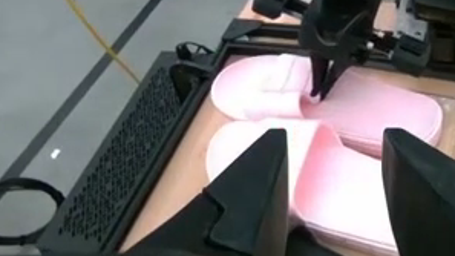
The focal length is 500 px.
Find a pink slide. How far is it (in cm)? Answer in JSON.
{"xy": [377, 101], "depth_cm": 52.5}
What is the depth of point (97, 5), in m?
2.583
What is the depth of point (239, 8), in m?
2.409
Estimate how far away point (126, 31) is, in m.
2.384
